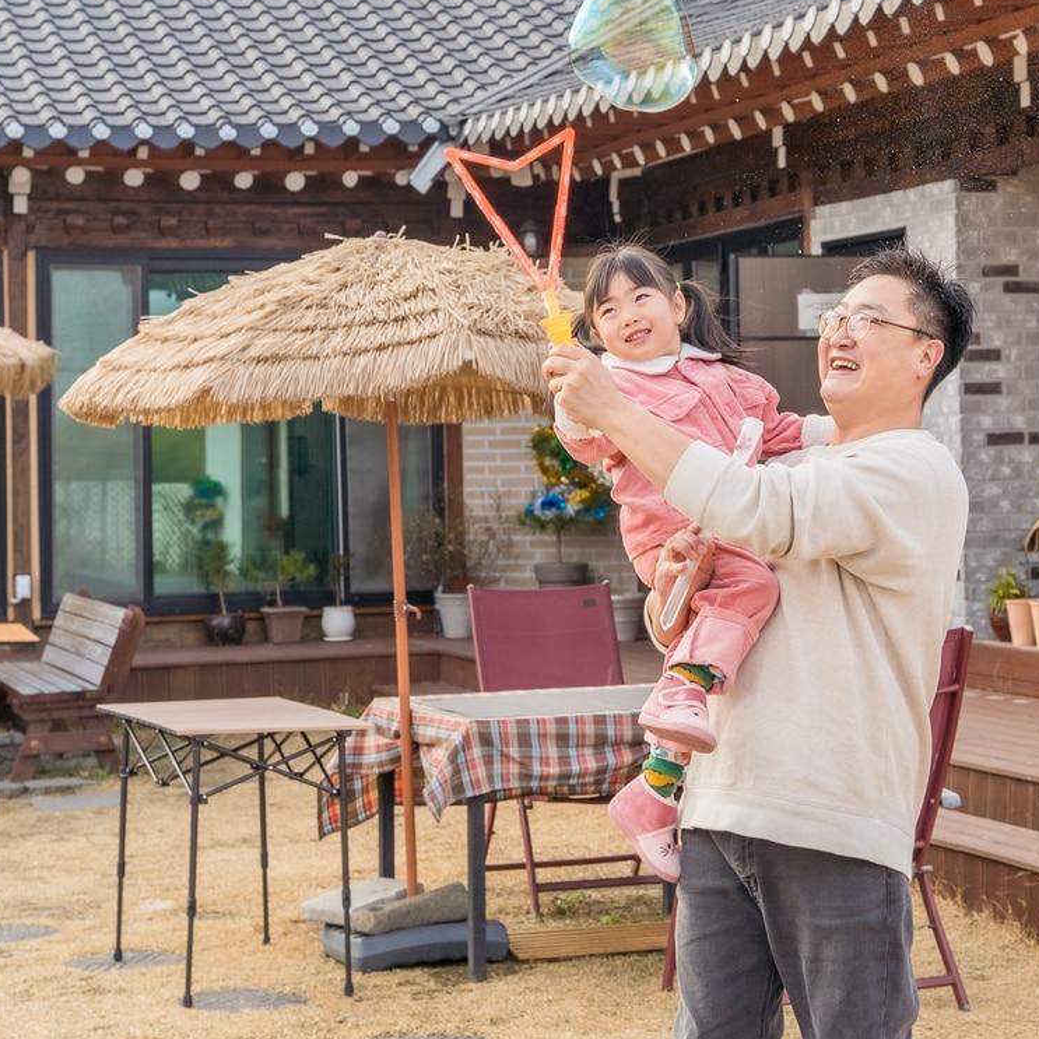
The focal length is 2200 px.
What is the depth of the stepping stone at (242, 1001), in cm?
532.0
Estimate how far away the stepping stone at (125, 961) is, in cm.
575.8
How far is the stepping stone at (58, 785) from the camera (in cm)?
886.7
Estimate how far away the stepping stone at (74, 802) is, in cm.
843.0
